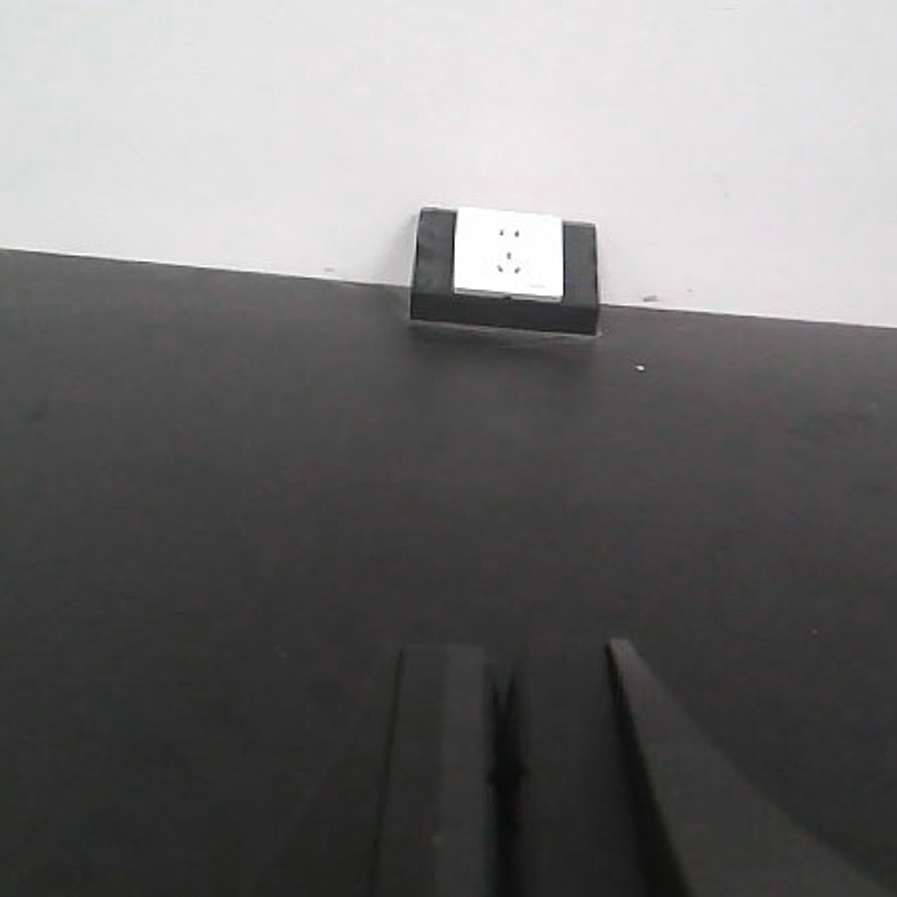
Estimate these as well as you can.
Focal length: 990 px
Tell me how far into the scene the wall socket sits, measured from the camera. (Unit: metres) Roughly is fine.

0.78

To grasp the wall socket, what opening width is needed? (Unit: metres) Roughly is fine.

0.08

